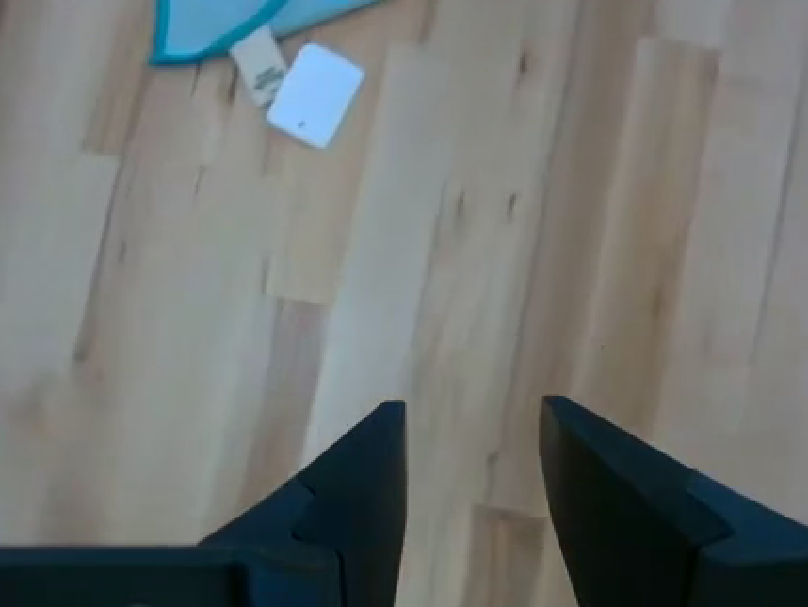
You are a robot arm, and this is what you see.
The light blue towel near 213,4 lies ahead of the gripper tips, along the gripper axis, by 27.3 centimeters.
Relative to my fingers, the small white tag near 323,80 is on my left.
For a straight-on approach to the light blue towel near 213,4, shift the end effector 12.1 centimeters to the left and 10.4 centimeters up.
